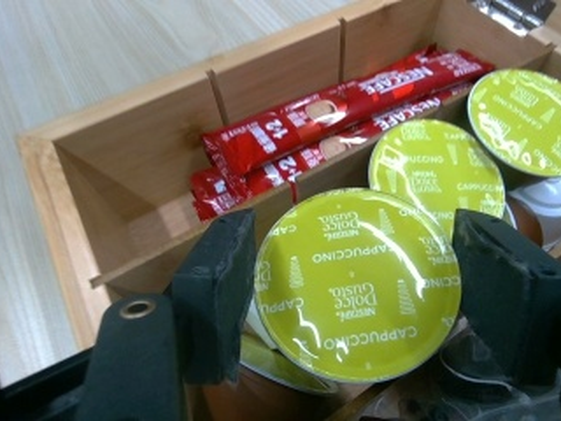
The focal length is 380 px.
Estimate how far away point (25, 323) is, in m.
0.18
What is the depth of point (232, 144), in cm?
17.2
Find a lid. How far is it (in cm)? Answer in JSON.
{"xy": [358, 283], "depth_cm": 8.2}
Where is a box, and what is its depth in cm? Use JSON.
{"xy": [113, 158], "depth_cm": 16.8}
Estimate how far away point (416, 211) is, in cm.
9.2
